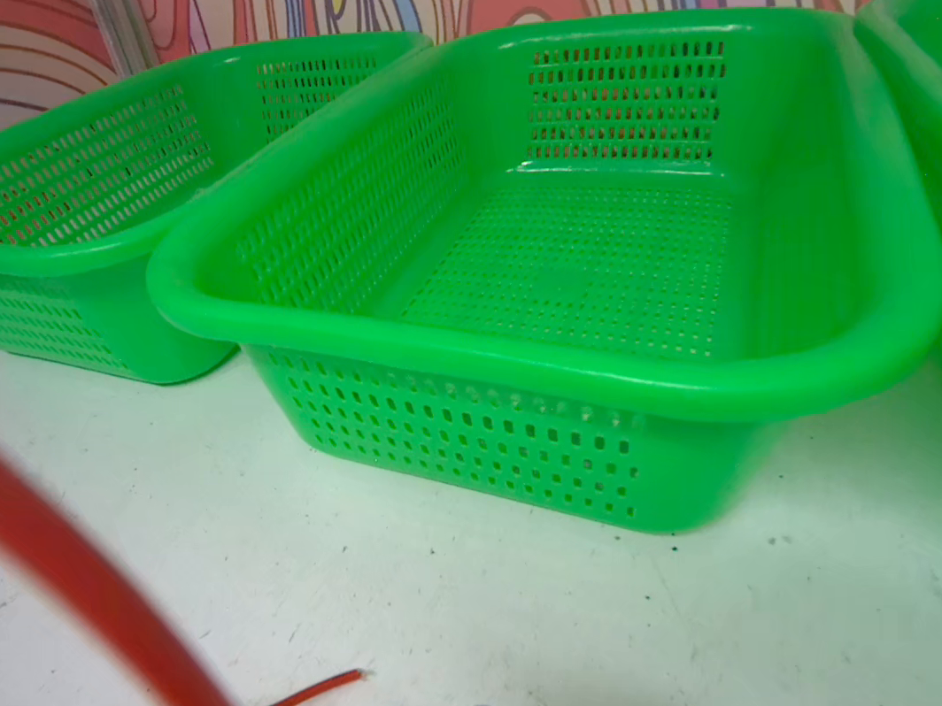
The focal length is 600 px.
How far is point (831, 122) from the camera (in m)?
0.26
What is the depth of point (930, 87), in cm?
21.4
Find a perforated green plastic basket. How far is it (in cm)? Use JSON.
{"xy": [591, 249], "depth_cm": 37.2}
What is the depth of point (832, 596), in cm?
19.6
